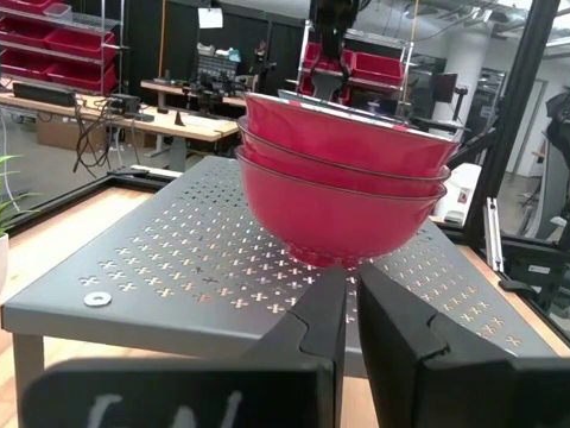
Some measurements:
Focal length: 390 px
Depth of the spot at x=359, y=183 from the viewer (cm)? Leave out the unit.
16.2
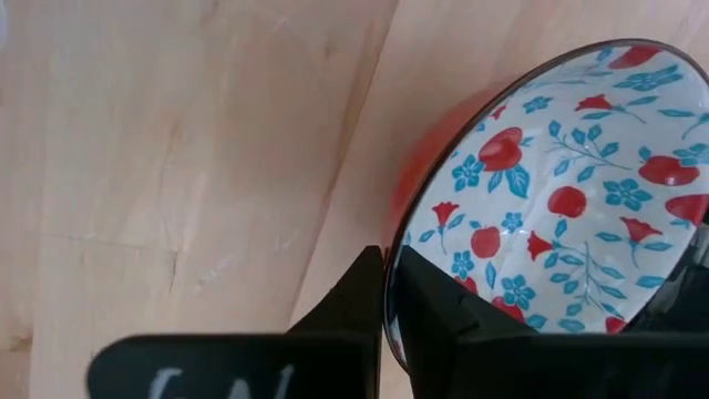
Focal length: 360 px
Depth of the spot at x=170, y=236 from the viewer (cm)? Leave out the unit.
12.9
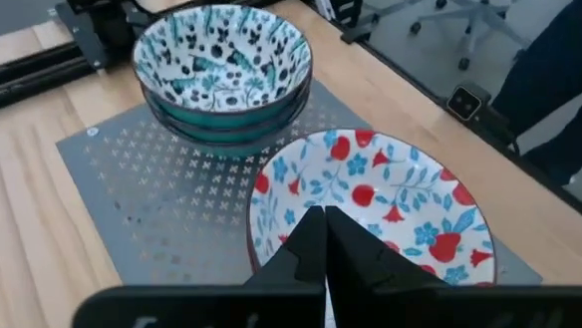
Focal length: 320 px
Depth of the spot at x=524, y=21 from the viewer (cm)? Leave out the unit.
187.9
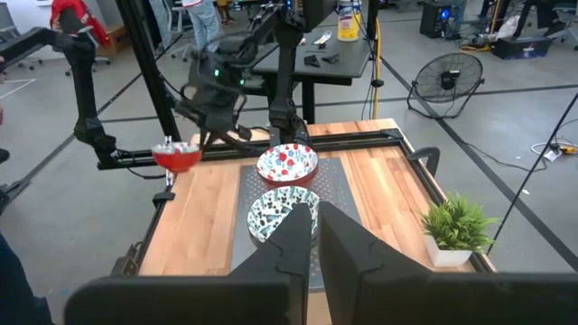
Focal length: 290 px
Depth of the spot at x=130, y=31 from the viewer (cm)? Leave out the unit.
71.4
